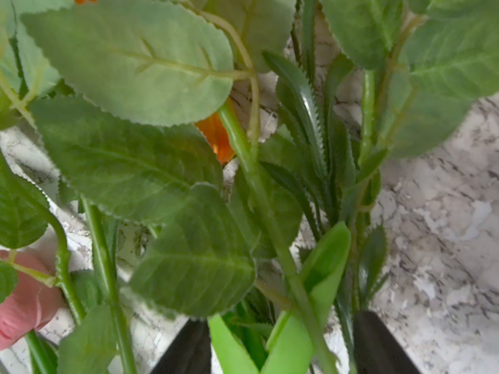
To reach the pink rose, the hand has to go left.
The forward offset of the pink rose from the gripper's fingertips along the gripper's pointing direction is 40 millimeters.
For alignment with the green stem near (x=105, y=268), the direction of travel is left.
